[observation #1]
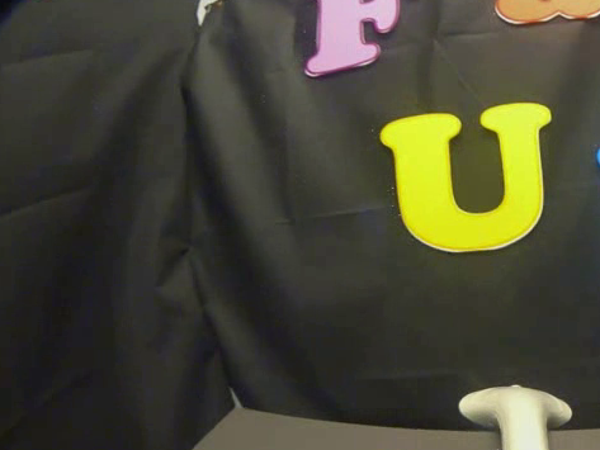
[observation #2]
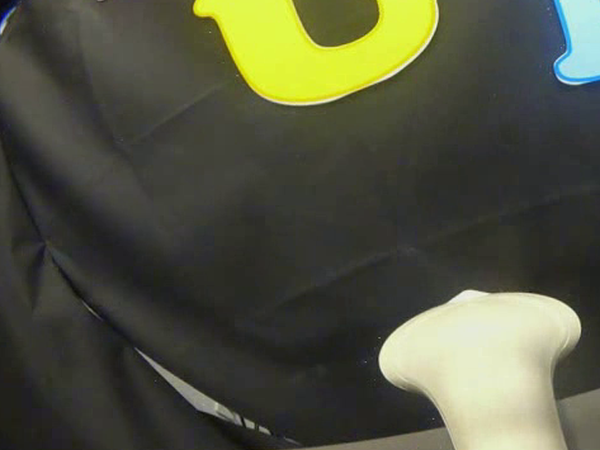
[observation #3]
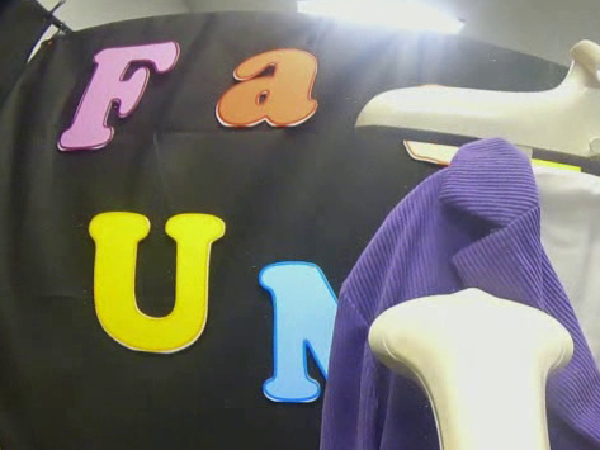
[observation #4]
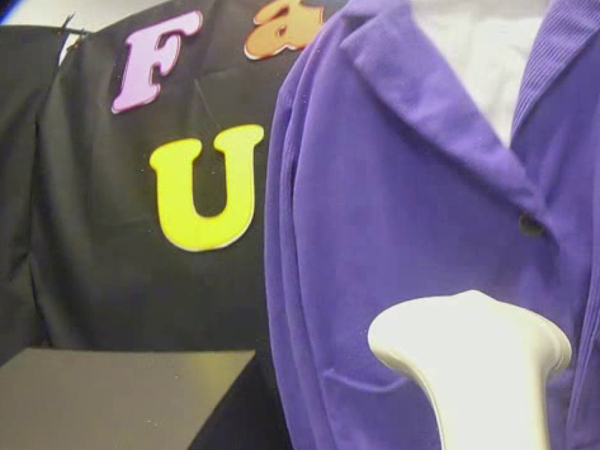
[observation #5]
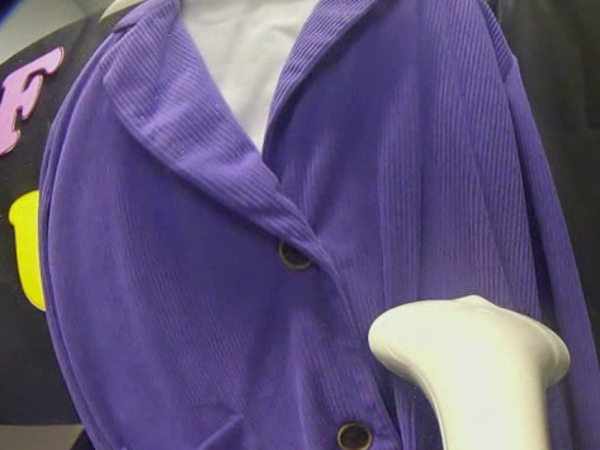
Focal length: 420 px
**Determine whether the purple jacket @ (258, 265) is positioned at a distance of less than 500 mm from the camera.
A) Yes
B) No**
A

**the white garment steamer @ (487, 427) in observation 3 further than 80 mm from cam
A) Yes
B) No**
A

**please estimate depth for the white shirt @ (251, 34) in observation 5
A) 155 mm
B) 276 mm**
B

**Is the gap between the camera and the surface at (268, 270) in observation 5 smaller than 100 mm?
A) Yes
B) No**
B

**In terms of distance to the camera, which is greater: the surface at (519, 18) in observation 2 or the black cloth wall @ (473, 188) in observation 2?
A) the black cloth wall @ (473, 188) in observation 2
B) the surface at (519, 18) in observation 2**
A

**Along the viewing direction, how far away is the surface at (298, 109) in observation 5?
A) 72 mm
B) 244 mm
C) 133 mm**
B

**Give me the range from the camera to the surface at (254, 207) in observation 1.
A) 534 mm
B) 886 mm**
B

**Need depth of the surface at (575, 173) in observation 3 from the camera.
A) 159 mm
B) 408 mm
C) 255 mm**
C

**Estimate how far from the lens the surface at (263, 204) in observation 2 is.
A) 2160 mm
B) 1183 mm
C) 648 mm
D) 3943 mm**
C

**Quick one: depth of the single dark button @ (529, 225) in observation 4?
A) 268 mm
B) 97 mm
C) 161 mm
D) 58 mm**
A

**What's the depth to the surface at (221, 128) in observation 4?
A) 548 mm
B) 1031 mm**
B

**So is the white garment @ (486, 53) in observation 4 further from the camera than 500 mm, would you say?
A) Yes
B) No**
B

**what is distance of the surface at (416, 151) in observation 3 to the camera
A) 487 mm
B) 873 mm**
B

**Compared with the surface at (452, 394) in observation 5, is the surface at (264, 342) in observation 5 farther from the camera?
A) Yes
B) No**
A

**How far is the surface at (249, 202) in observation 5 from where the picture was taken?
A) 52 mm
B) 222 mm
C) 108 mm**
B

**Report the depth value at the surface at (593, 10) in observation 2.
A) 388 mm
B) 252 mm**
A

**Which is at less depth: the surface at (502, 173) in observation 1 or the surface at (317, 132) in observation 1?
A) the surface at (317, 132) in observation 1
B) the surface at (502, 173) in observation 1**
B

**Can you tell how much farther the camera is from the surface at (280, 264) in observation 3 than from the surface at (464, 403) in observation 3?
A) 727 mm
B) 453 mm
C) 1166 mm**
A

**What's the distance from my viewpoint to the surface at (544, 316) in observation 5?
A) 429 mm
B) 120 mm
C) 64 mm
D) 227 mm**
D

